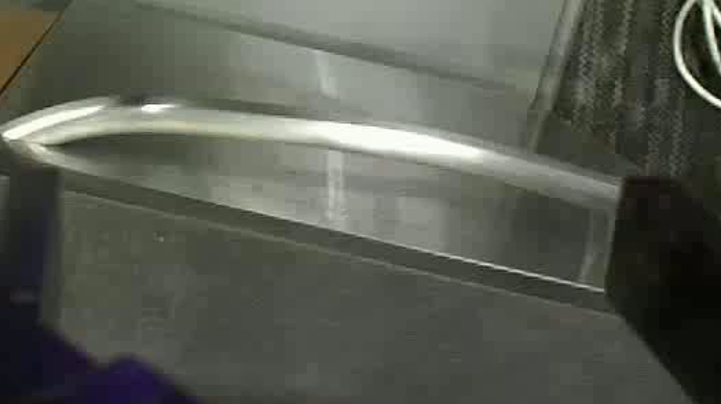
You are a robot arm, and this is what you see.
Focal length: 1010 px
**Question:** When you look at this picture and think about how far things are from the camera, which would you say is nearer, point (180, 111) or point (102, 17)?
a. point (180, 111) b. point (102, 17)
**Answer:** a

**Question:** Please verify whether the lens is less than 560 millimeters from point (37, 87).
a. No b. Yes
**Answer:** a

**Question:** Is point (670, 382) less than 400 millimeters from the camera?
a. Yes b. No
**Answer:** b

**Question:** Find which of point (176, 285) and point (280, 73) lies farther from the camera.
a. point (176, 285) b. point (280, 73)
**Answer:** b

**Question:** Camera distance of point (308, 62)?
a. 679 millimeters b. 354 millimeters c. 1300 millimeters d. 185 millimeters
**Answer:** c

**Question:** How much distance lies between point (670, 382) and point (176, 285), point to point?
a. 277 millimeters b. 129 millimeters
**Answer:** a

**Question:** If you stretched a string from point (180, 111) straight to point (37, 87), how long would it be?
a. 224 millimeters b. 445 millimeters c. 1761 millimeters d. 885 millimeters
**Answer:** a

